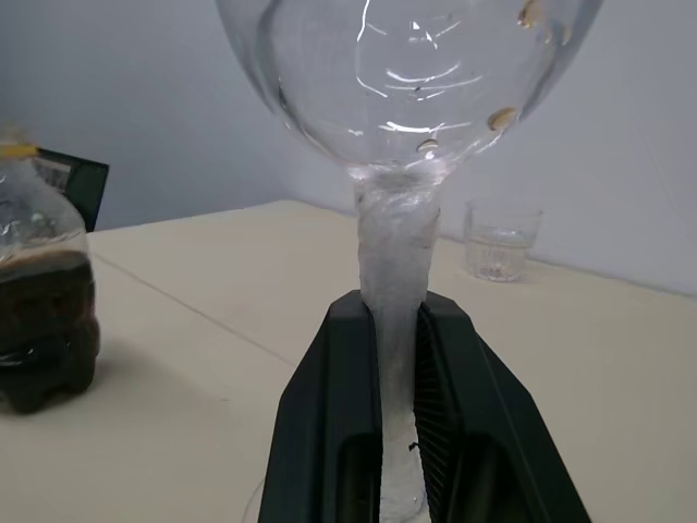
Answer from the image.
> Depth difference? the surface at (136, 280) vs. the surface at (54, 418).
The surface at (136, 280) is farther by 0.182m.
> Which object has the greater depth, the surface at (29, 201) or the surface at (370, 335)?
The surface at (29, 201) is further away.
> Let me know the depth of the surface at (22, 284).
Depth: 0.207m.
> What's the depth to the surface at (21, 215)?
Roughly 0.201m.
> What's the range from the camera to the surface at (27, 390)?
Its depth is about 0.221m.
